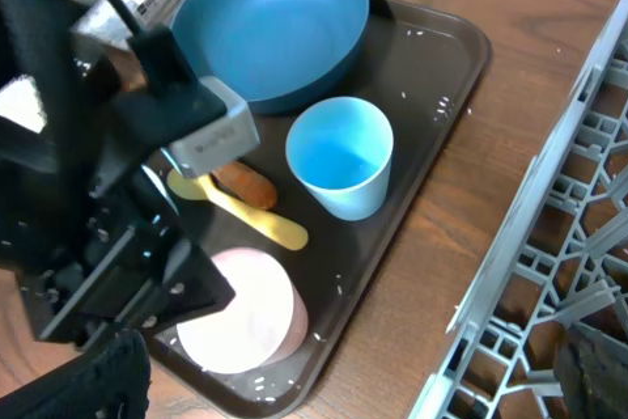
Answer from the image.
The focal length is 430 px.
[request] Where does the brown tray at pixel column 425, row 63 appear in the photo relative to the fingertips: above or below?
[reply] Above
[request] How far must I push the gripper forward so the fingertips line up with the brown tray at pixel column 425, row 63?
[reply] 36.5 centimeters
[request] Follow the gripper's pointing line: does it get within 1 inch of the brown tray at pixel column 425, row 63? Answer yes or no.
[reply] No
